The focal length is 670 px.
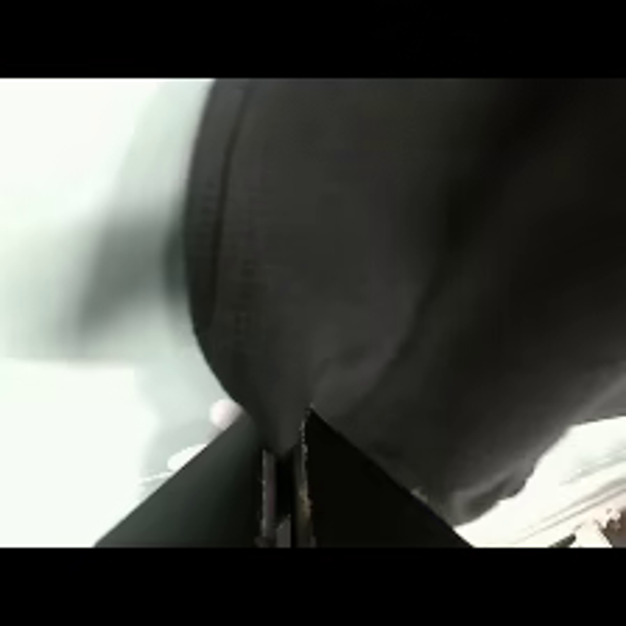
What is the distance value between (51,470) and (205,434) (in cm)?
4.4

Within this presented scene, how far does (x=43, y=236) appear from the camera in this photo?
0.125m

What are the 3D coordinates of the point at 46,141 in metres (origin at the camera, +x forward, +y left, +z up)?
(0.113, 0.041, 0.031)

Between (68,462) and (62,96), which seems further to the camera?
(68,462)

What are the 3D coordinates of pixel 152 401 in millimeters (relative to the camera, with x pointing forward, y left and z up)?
(173, 36, -20)

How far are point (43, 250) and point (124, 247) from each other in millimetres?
16

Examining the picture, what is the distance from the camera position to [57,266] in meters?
0.131

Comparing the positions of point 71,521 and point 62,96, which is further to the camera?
point 71,521

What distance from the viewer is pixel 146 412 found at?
175 millimetres

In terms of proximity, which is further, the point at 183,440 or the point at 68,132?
the point at 183,440

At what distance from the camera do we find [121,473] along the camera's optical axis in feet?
0.615

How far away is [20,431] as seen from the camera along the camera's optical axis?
0.156 meters

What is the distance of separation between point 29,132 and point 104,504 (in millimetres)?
118

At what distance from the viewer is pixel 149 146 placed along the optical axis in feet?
0.403

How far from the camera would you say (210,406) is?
188 mm

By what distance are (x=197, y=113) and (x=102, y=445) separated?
93 mm

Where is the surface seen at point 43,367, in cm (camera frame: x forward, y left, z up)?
(14.6, 5.4, -1.0)

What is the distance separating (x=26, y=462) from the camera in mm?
164

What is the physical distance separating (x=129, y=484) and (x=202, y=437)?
0.081 feet

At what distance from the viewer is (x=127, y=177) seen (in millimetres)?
125
